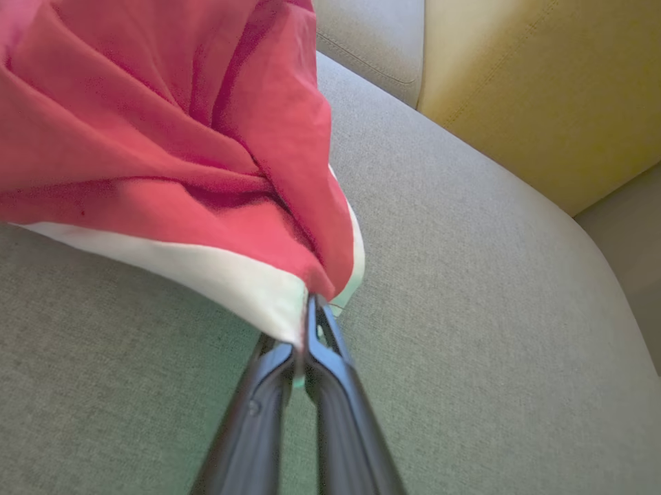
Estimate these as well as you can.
### i need the depth for the spot at x=494, y=369
A: 147 millimetres
B: 236 millimetres
C: 377 millimetres
D: 92 millimetres
B

### i need the depth for the spot at x=441, y=51
A: 638 millimetres
B: 386 millimetres
A

### i need the depth for the spot at x=10, y=383
A: 112 millimetres
B: 433 millimetres
C: 849 millimetres
D: 221 millimetres
A

### i need the depth for the spot at x=407, y=76
A: 1056 millimetres
B: 641 millimetres
B

### i need the depth for the spot at x=423, y=454
A: 266 millimetres
B: 178 millimetres
C: 397 millimetres
D: 593 millimetres
B

### i need the depth for the spot at x=226, y=339
A: 160 millimetres
B: 244 millimetres
A

